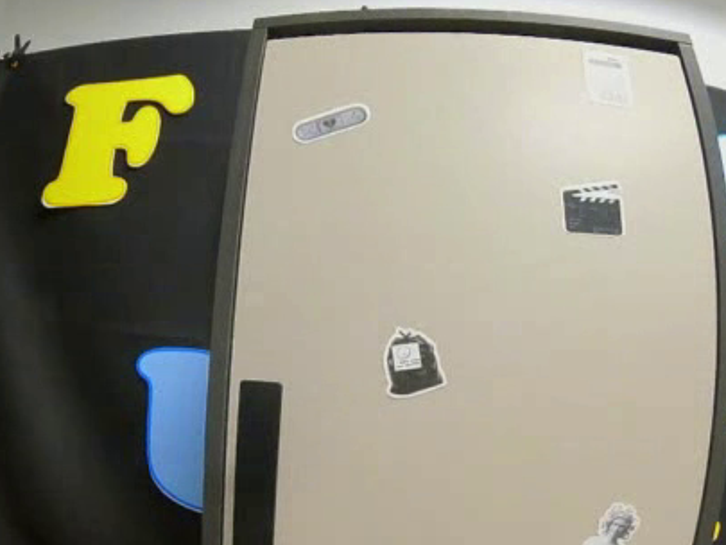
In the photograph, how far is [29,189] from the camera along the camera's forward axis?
3.083ft

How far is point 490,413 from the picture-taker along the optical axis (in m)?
0.349

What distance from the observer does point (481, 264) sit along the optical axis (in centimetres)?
37.7

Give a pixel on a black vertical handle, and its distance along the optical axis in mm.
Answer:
(253, 472), 366 mm

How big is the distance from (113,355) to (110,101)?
54.9cm

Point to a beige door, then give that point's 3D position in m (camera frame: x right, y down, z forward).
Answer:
(465, 438), at (0.066, 0.117, 0.347)

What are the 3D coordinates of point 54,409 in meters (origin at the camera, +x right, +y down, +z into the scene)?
(-0.515, 0.242, 0.838)

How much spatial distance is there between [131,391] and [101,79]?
68.9 cm

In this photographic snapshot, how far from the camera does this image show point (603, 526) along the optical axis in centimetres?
31.4

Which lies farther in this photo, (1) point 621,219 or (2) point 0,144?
(2) point 0,144

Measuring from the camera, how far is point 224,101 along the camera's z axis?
3.186 feet

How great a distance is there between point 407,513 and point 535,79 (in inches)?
14.40

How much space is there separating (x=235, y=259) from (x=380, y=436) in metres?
0.180

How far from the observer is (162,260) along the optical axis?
35.40 inches

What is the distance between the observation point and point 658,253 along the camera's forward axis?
358 millimetres

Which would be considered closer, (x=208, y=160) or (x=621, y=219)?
(x=621, y=219)

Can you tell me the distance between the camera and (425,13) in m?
0.446

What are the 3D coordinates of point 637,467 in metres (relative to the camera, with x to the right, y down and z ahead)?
(0.180, 0.133, 0.322)
